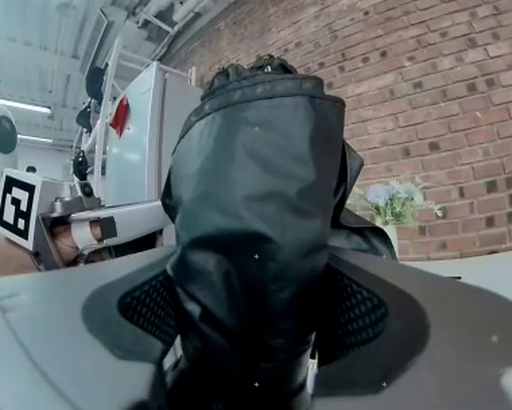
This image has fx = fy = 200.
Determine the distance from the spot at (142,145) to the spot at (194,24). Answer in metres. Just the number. 1.700
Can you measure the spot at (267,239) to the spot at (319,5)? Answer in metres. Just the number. 1.271
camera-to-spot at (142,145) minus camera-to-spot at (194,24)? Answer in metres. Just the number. -0.794
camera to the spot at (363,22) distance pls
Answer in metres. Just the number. 0.614
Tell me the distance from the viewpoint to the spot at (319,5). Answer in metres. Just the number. 0.712
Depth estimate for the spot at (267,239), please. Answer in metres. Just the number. 0.078
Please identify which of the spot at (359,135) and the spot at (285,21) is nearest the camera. spot at (359,135)
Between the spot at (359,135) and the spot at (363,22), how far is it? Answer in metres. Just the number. 0.548
